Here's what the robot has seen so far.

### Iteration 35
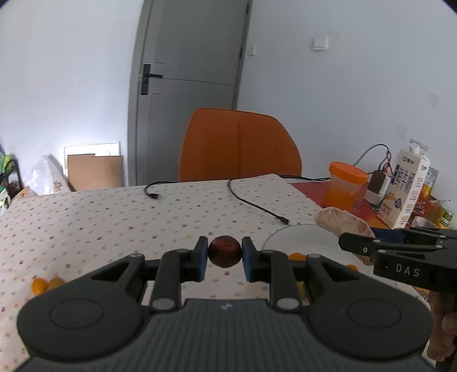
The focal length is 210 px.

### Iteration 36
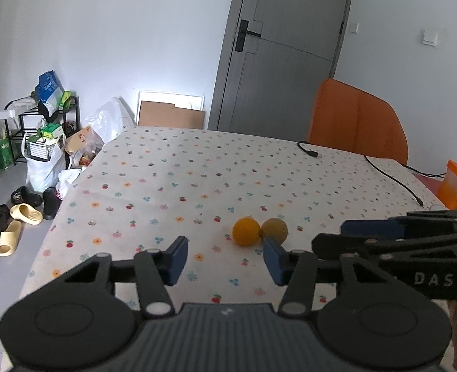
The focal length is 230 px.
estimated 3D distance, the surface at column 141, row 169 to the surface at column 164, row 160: 4.0 centimetres.
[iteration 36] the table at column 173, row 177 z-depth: 27.3 centimetres.
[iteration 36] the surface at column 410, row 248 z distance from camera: 9.2 centimetres.
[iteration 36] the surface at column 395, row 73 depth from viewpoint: 94.6 centimetres.
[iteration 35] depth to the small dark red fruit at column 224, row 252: 12.9 centimetres.
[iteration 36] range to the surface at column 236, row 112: 161.3 centimetres.
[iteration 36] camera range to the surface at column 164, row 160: 30.4 centimetres.
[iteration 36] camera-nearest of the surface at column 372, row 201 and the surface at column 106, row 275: The surface at column 106, row 275.
